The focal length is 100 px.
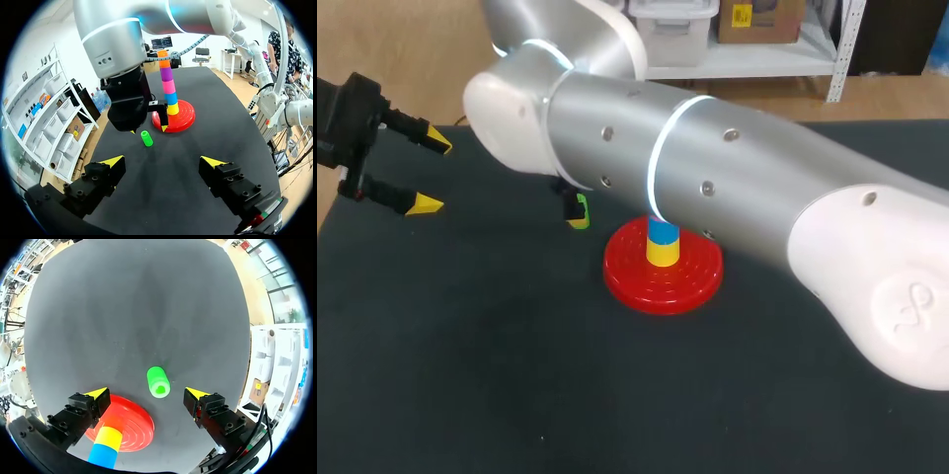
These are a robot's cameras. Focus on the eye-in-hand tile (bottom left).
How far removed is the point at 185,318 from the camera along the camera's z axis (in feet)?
0.496

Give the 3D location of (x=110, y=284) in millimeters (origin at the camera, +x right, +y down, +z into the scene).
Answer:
(-69, -121, 141)

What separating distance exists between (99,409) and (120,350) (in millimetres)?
97

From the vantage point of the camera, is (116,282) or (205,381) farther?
(205,381)

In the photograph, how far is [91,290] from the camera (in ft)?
0.461

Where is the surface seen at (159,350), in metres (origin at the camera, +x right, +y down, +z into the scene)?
(0.013, -0.004, 0.156)

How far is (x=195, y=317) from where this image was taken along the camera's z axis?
5.95 inches

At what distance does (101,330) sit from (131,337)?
0.166 feet

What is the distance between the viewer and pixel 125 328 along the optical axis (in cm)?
15.1

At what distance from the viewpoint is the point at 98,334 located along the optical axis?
15.1 cm

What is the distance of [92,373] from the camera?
6.20 inches

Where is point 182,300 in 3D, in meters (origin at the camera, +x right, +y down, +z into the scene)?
(0.051, -0.087, 0.148)

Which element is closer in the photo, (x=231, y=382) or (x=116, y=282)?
(x=116, y=282)

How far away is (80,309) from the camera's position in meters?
0.144

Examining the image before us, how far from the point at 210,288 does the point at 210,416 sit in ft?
0.675

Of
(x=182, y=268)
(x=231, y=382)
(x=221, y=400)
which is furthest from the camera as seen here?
(x=231, y=382)

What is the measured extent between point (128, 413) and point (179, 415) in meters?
0.100

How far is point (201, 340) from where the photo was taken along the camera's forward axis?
15.6 centimetres

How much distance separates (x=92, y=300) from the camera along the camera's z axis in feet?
0.470

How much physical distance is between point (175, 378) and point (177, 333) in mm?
73

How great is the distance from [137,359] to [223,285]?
0.235 metres

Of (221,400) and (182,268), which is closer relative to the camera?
(221,400)

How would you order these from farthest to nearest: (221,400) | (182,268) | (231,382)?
(231,382) > (182,268) > (221,400)
